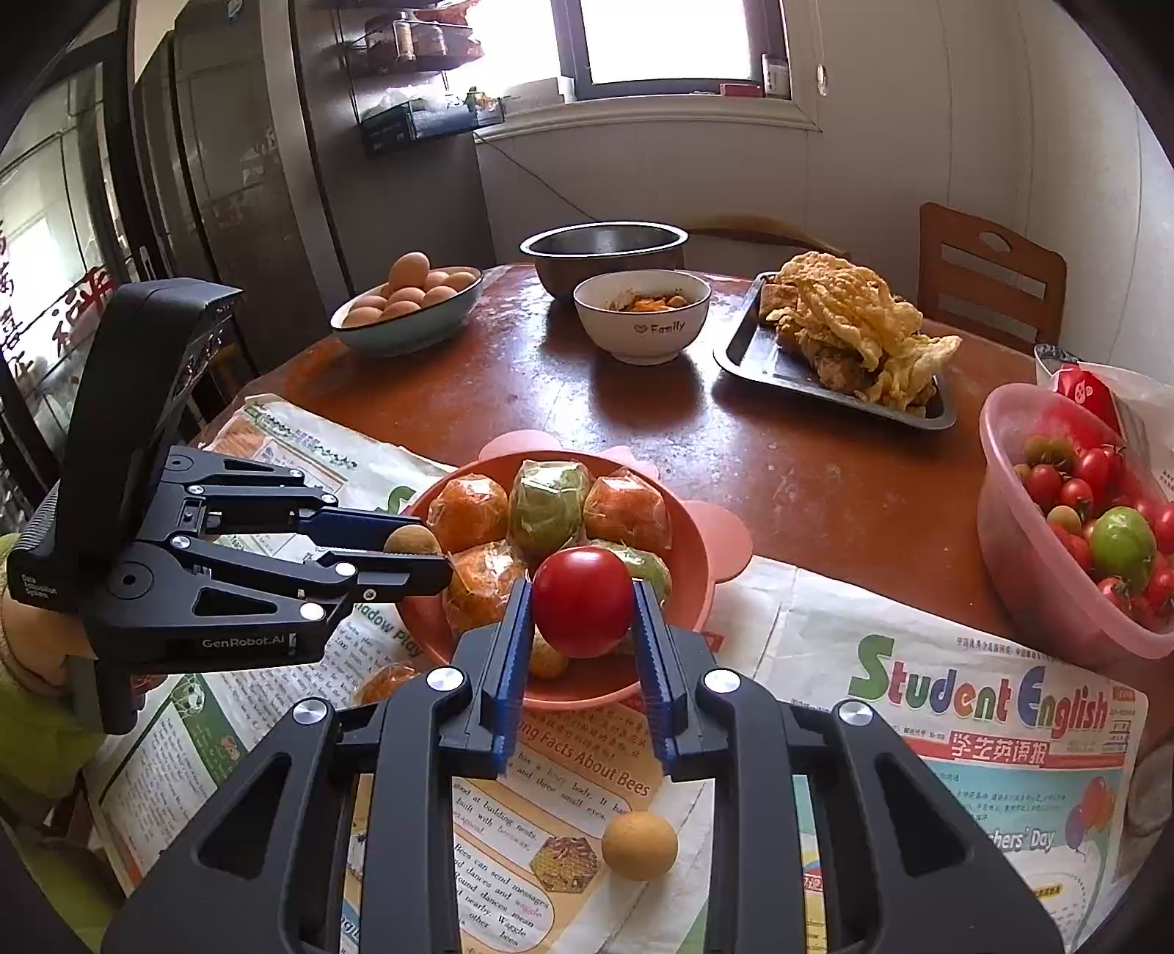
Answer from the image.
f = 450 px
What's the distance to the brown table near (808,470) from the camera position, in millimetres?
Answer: 256 mm
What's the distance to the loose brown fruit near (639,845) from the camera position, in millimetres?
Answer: 110 mm
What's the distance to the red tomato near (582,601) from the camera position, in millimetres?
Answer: 110 mm
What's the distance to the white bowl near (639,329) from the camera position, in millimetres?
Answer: 318 mm
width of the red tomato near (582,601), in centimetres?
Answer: 2.7 cm
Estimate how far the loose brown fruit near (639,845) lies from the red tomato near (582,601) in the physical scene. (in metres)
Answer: 0.089 m
